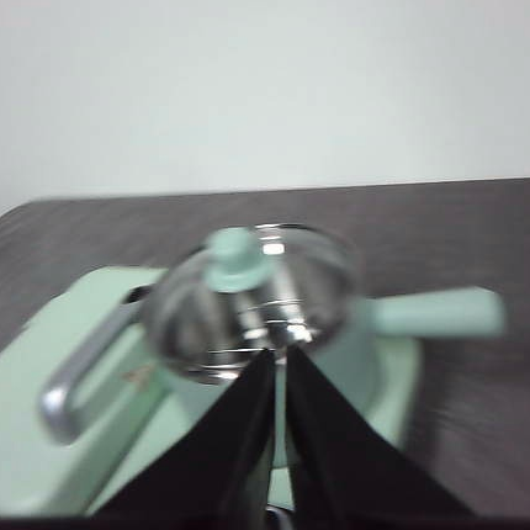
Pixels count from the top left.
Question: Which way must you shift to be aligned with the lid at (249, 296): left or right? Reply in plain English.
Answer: Left, I think.

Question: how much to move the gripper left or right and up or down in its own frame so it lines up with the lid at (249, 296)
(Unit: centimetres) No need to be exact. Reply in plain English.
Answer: Move 2 centimeters left and 10 centimeters down.

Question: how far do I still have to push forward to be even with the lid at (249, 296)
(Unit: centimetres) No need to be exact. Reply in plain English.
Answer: 23 centimeters forward.

